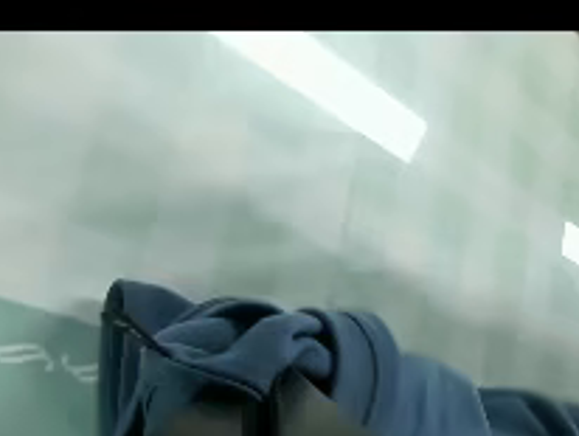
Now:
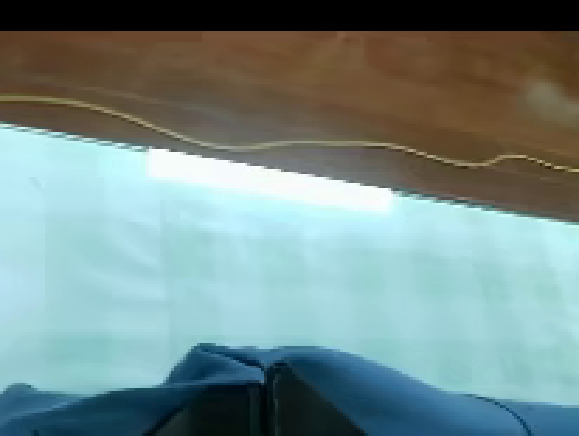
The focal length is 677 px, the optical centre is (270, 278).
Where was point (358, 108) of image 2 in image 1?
out of view
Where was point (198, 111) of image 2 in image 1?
out of view
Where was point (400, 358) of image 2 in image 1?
[536, 154]
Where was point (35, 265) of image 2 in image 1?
out of view
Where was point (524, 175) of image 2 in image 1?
out of view
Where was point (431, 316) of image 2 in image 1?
[568, 135]
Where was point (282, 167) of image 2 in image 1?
out of view
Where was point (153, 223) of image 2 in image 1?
out of view
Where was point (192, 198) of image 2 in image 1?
out of view
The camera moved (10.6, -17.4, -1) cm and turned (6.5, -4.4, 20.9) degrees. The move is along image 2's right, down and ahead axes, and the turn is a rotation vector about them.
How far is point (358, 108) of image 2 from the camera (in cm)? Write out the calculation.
Match in image 1: out of view, so can't triangulate
Estimated depth ≈ 61.4 cm
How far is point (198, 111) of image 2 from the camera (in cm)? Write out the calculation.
Match in image 1: out of view, so can't triangulate
Estimated depth ≈ 51.8 cm
